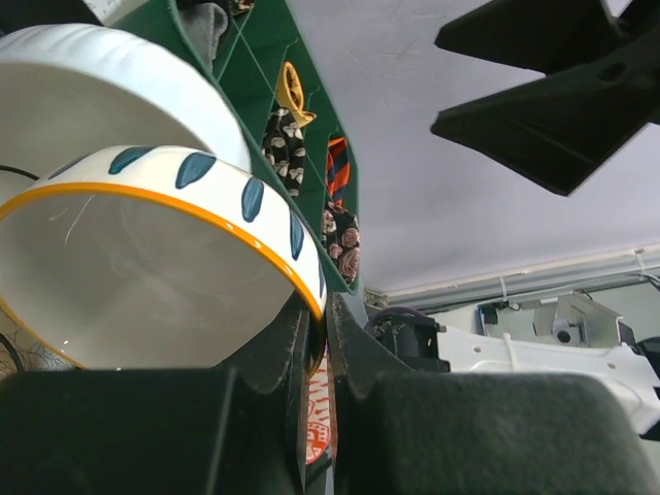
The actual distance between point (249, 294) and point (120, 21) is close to nineteen centimetres.
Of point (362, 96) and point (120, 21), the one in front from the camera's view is point (120, 21).
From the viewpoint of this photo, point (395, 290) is seventy-eight centimetres away.
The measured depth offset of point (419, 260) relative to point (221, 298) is fifty-four centimetres.
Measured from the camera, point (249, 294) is seventeen centimetres away.
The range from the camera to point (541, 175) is twenty-one centimetres.
